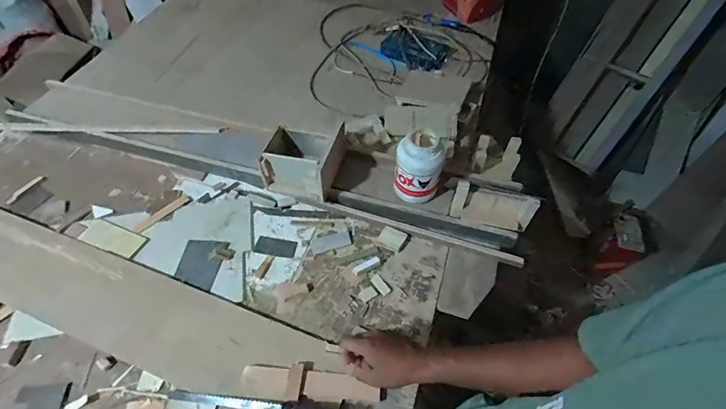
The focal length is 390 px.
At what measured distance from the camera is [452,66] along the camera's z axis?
3.914 feet

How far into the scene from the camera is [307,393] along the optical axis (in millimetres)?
644

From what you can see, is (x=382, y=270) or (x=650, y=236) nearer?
(x=382, y=270)

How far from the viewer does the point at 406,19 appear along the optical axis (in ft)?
4.280

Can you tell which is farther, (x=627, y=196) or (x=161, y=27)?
(x=627, y=196)

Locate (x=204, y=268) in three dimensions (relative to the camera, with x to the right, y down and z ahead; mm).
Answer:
(-328, 132, 808)

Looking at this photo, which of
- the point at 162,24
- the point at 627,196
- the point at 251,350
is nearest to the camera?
the point at 251,350

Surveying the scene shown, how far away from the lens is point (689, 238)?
1.521 metres

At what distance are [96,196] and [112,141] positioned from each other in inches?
6.11

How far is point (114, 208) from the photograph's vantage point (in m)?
0.905

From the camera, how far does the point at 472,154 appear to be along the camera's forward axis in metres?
0.952

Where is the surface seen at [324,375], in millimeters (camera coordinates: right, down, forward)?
(-65, 292, 661)

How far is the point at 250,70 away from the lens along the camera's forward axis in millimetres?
1677

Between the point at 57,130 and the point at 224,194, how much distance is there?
0.538 metres

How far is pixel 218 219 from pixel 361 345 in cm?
47.1

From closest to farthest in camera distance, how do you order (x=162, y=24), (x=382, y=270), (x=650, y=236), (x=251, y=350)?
(x=251, y=350) < (x=382, y=270) < (x=650, y=236) < (x=162, y=24)

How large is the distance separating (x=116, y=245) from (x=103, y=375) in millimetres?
264

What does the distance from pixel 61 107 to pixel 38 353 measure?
0.704m

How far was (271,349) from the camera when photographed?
688 mm

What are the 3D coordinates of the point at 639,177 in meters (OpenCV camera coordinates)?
(1.417, -0.135, 1.970)

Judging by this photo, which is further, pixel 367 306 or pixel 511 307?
pixel 511 307

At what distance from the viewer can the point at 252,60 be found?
1.648m

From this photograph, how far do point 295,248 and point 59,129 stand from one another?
0.767 meters
